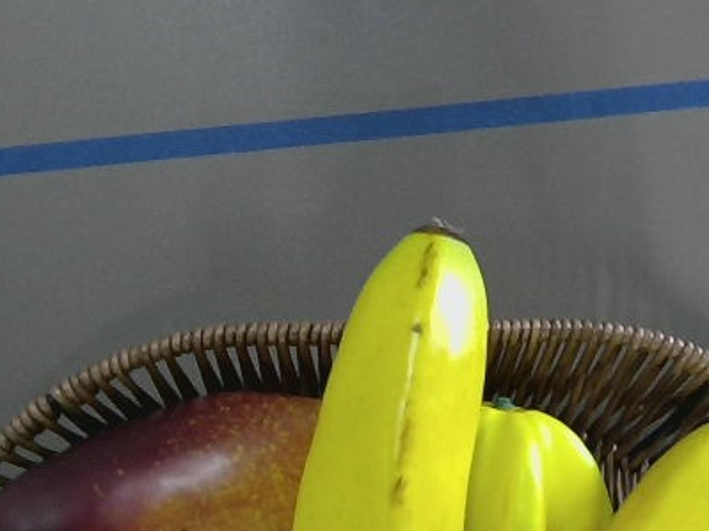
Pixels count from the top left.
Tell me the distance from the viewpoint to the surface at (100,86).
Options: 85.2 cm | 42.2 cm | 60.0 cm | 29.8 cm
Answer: 29.8 cm
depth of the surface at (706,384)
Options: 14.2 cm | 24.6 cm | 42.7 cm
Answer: 24.6 cm
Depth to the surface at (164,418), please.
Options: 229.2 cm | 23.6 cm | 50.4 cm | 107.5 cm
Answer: 23.6 cm
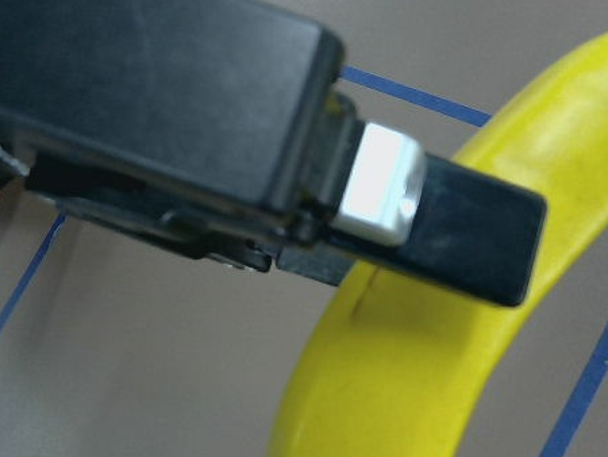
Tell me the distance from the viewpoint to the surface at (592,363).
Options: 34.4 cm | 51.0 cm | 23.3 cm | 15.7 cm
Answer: 34.4 cm
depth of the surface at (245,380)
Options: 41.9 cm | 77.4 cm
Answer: 41.9 cm
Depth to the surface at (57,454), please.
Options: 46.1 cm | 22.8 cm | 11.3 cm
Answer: 46.1 cm
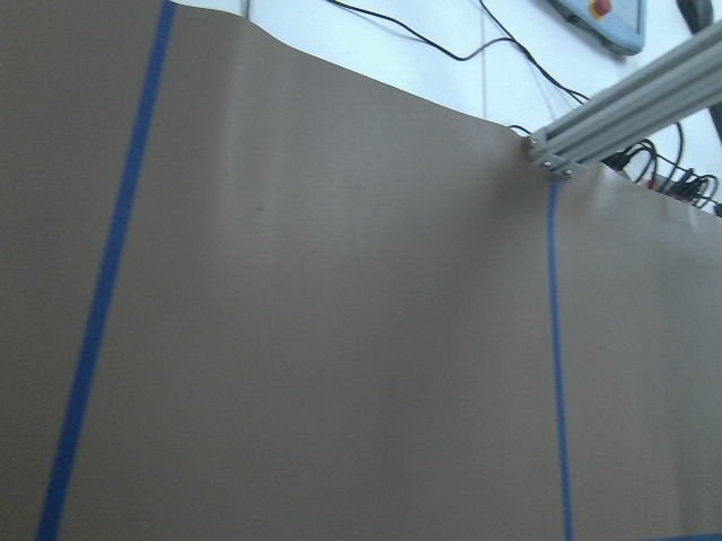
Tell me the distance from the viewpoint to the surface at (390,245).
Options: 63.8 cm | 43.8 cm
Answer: 43.8 cm
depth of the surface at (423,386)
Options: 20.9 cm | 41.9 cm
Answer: 41.9 cm
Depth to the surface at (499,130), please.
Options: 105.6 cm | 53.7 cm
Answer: 53.7 cm
